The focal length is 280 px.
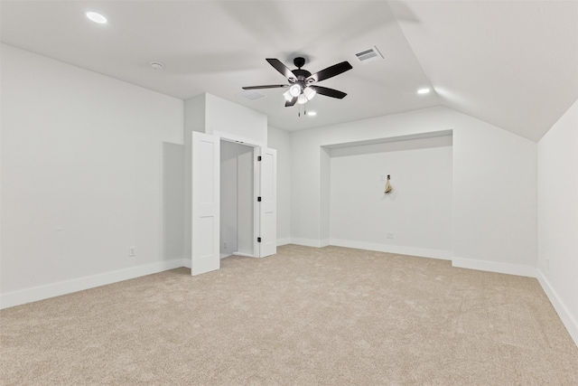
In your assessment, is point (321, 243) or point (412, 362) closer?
point (412, 362)

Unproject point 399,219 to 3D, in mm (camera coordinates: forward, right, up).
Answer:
(5773, 2242, -531)

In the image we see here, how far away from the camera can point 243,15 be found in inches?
99.0

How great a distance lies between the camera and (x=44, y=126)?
331 centimetres

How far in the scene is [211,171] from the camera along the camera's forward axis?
4.41 m

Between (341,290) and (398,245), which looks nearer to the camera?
(341,290)

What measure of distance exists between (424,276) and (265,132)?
3695 millimetres

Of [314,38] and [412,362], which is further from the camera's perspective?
[314,38]

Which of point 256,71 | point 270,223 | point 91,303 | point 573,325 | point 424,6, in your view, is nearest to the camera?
point 424,6

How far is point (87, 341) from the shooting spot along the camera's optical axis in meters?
2.29

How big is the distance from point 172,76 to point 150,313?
2.94 meters

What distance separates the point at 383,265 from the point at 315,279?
1463 millimetres

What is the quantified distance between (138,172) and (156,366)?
9.78 ft

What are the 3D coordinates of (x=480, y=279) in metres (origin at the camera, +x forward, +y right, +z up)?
(3.98, 2.67, -1.21)

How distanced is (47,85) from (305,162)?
185 inches

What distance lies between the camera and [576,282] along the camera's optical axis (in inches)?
91.6

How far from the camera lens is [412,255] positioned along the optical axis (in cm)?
559

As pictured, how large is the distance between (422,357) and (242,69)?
3496 millimetres

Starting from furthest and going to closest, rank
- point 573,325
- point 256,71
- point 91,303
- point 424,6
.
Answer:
point 256,71
point 91,303
point 573,325
point 424,6

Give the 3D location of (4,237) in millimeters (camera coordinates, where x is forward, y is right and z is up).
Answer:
(3023, -3015, -470)

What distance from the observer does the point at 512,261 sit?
14.1 feet

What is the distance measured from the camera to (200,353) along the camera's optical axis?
2107mm

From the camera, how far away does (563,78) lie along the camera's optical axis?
6.57ft
